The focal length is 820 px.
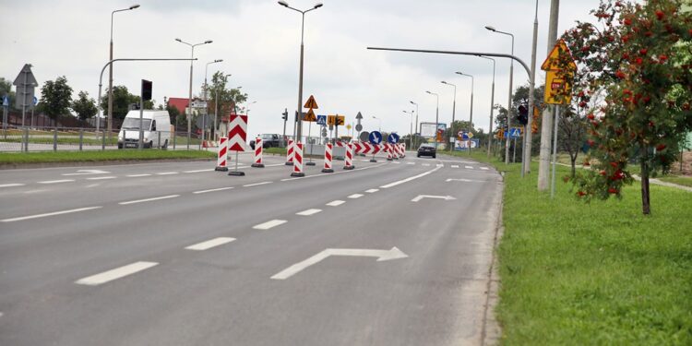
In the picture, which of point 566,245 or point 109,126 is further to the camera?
point 109,126

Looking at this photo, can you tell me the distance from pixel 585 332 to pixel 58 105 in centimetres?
7719

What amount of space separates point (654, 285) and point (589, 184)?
2.09 meters

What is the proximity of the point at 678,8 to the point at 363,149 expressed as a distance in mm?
48530

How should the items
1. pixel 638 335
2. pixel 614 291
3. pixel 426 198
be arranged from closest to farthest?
1. pixel 638 335
2. pixel 614 291
3. pixel 426 198

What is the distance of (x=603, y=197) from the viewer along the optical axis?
29.0 ft

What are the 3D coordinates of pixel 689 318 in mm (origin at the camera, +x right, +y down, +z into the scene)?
(2336, 991, 5605)

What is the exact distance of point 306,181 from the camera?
24172 millimetres

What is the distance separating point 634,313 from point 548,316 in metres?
0.63

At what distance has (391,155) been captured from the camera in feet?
198

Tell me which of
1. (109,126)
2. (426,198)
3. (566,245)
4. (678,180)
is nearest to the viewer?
(566,245)

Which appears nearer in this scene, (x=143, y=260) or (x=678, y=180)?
(x=143, y=260)

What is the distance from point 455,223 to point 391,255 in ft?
14.0

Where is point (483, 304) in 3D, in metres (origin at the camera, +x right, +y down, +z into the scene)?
(1.10, 1.05, 6.63)

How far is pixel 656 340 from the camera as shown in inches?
200

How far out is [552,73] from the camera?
17.0m

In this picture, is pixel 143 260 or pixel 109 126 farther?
pixel 109 126

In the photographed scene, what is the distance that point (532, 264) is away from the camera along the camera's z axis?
8227 millimetres

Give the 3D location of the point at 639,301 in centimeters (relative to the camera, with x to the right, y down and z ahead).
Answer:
(225, 98, 632)

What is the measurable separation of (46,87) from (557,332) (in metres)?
77.1

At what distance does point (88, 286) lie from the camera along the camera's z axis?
6.65 m

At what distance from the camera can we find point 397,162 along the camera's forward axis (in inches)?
2079

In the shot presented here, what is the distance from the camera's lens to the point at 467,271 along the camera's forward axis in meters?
8.37
